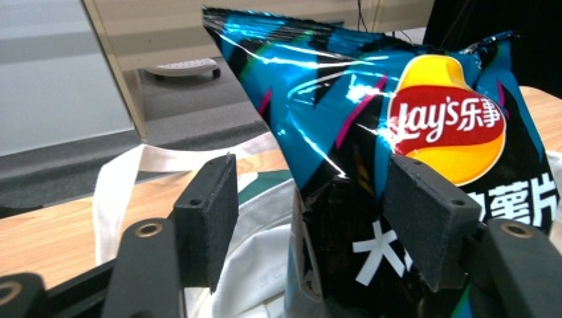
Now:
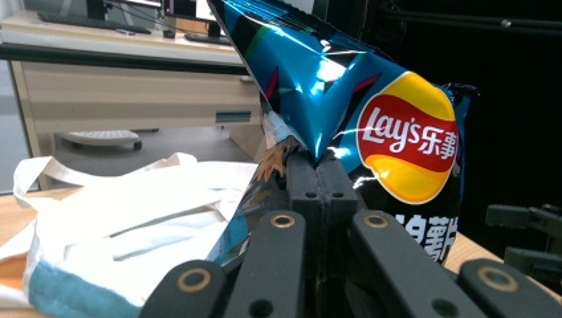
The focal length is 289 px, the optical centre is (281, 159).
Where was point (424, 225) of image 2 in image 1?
moved
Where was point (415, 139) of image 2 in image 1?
moved
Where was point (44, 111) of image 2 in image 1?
[123, 46]
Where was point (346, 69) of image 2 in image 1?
moved
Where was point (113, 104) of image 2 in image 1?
[189, 28]
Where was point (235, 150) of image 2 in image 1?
hidden
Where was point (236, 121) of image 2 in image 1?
hidden
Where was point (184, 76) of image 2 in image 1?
out of view
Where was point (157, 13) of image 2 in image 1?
out of view
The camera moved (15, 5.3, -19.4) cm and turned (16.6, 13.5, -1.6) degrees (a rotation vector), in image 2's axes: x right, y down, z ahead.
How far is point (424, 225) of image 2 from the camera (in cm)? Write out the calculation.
Same point in image 1: it moved, so can't triangulate
Depth by eye ≈ 12.8 cm
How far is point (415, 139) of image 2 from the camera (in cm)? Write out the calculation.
Same point in image 1: it moved, so can't triangulate
Depth by eye ≈ 12.6 cm
